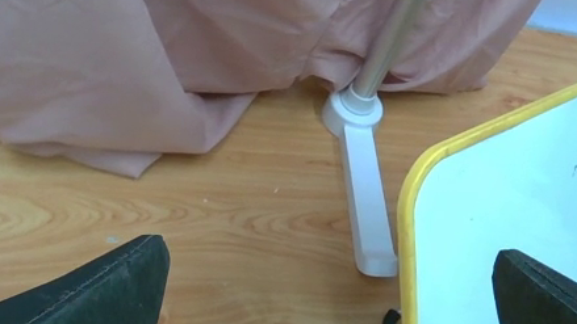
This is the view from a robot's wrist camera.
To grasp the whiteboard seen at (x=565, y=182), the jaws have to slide right.
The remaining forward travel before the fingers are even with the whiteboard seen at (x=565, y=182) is 0.13 metres.
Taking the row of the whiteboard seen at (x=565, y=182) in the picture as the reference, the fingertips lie below it.
